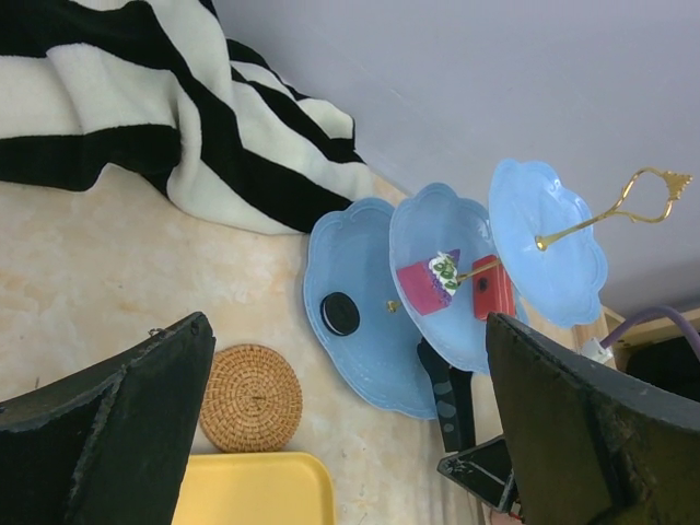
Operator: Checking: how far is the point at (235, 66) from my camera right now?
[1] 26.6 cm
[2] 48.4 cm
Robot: [2] 48.4 cm
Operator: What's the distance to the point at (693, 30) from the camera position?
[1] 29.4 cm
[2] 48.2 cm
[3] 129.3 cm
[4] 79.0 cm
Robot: [2] 48.2 cm
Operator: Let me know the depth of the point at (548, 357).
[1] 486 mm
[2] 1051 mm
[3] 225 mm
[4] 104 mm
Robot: [4] 104 mm
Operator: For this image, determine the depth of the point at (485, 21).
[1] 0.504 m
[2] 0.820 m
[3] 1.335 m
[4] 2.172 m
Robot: [1] 0.504 m
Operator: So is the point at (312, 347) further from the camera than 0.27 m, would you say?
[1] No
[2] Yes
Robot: [2] Yes
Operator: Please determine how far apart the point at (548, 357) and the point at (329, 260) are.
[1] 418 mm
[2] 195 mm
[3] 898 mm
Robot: [1] 418 mm
